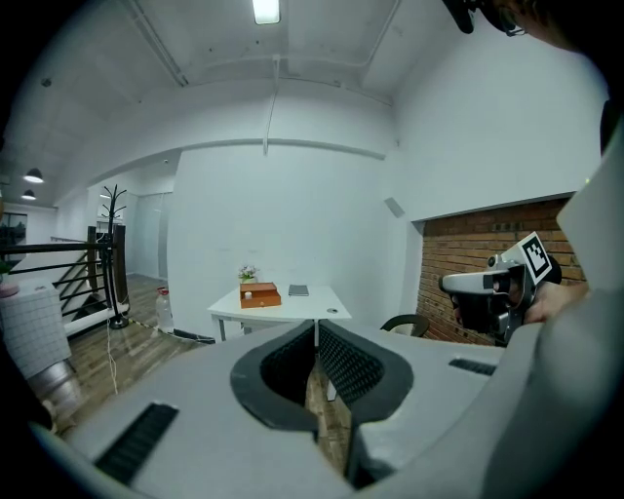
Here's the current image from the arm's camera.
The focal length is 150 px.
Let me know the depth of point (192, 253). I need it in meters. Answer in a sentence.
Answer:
The depth is 1.25 meters.
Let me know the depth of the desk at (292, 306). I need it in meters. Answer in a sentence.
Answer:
The depth is 0.88 meters.
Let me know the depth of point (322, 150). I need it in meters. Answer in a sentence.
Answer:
The depth is 1.36 meters.
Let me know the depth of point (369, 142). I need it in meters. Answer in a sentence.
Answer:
The depth is 1.34 meters.
